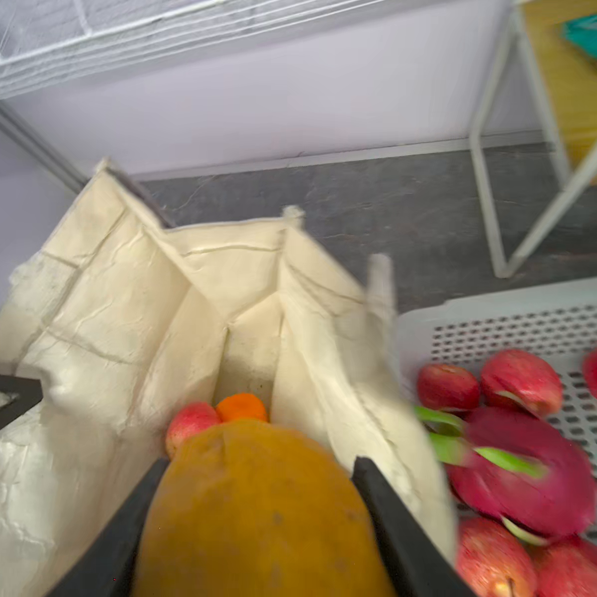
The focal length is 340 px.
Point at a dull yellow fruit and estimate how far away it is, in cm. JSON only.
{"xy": [256, 521], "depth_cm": 6.2}
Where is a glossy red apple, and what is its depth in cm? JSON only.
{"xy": [449, 388], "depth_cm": 31.4}
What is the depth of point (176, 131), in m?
0.575
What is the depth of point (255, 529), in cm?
6.1
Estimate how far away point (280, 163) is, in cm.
56.7
